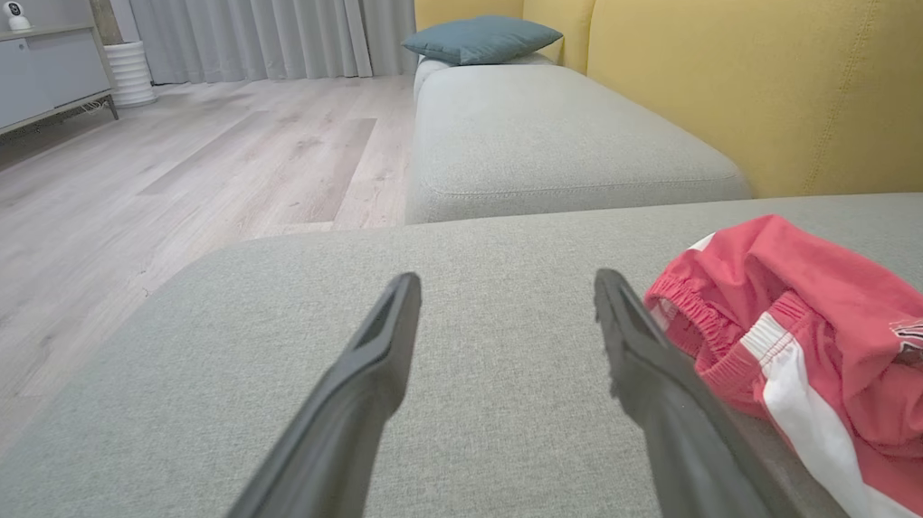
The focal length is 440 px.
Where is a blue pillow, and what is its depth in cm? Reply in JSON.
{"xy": [487, 40], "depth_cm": 163.5}
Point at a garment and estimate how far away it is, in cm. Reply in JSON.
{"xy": [892, 388], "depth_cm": 19.1}
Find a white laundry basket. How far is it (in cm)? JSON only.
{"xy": [132, 94], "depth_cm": 263.0}
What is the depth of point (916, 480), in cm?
19.1
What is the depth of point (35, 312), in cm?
93.1
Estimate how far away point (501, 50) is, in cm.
163.9
